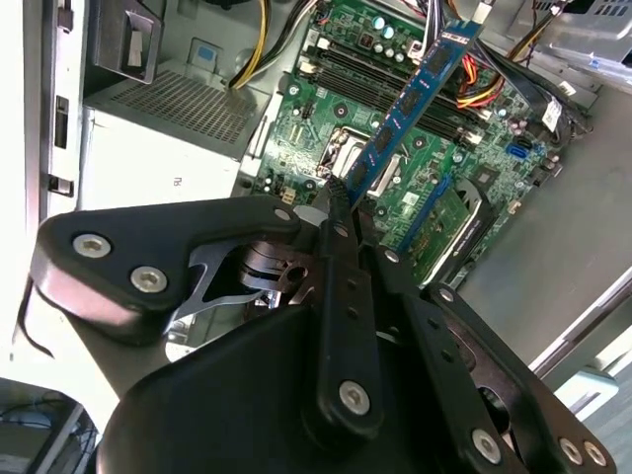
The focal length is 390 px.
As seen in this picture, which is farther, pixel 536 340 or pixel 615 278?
pixel 536 340

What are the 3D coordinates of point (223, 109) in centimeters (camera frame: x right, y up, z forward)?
(-6.2, 8.6, 26.6)

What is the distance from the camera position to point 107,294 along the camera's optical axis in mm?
66

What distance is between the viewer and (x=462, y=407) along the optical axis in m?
0.071

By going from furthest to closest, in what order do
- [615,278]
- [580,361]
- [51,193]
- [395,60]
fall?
1. [395,60]
2. [580,361]
3. [615,278]
4. [51,193]

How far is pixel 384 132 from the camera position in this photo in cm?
16.5

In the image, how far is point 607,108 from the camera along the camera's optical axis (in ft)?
1.019

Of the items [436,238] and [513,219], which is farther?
[513,219]

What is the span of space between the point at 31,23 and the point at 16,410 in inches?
92.44

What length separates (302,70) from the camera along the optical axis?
300mm

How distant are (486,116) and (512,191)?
9.4 cm

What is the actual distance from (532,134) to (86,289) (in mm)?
344

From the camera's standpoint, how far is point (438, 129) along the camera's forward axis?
0.331 meters

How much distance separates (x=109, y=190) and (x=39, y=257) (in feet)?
0.543

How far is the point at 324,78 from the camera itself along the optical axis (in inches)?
12.27

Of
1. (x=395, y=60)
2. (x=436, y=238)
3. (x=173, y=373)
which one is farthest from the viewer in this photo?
(x=436, y=238)

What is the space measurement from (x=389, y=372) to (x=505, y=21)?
317 mm

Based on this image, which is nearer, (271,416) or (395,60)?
(271,416)

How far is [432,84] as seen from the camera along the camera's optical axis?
0.489ft

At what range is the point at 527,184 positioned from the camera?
0.359 meters

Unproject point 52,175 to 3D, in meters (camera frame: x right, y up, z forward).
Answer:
(-0.138, 0.032, 0.205)

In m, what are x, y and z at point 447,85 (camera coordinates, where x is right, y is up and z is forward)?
(0.104, 0.116, 0.302)

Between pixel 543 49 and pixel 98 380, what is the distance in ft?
1.017
